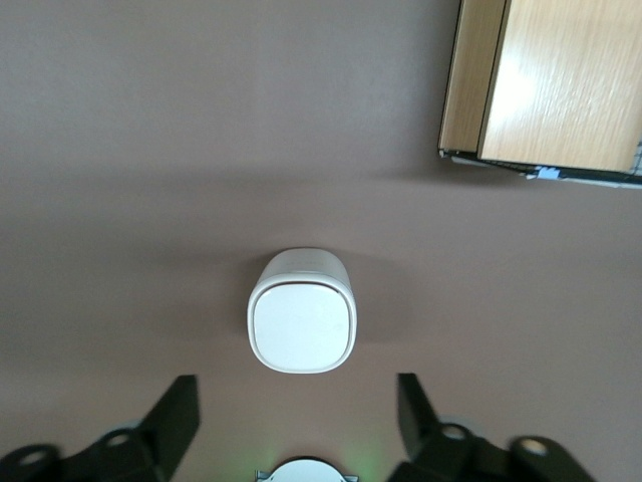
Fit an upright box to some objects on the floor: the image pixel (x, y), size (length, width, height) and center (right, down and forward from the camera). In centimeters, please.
1. white plastic container: [302, 315], [13.2, 12.9, 13.5], [-2.2, 8.4, 53.4] cm

